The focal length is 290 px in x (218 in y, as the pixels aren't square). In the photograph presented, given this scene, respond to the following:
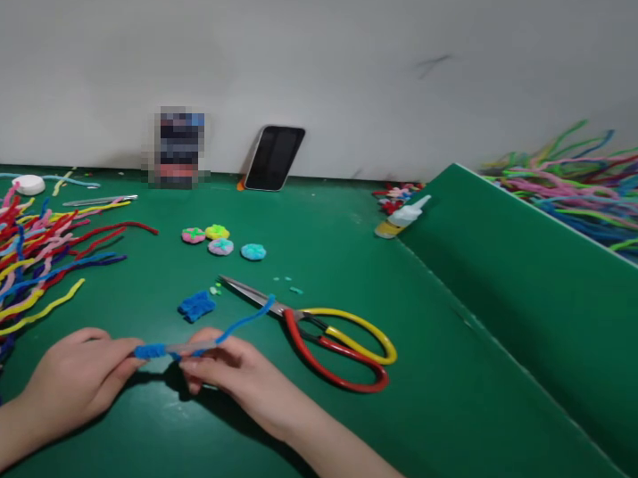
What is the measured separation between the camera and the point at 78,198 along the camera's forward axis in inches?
14.05

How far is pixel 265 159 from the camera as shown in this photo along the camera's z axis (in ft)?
1.71

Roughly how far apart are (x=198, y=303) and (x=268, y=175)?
0.35m

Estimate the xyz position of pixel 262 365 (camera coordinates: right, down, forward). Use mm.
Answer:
(-41, 133, 238)

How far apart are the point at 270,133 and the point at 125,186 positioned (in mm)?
274

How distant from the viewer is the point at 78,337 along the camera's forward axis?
0.19m

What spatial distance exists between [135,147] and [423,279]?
0.50 meters

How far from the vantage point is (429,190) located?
52.6 cm

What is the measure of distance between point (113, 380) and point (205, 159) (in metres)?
0.45

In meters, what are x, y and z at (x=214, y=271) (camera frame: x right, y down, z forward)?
(-0.121, 0.056, 0.358)

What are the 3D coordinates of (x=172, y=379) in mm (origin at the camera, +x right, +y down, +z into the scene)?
(-120, 170, 237)

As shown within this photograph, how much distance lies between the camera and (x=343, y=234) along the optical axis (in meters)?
0.53

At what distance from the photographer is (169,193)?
456mm

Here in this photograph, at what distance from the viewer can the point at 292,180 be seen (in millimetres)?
631

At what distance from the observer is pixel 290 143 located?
1.695ft

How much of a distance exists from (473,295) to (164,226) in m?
0.40

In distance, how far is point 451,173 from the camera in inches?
19.80
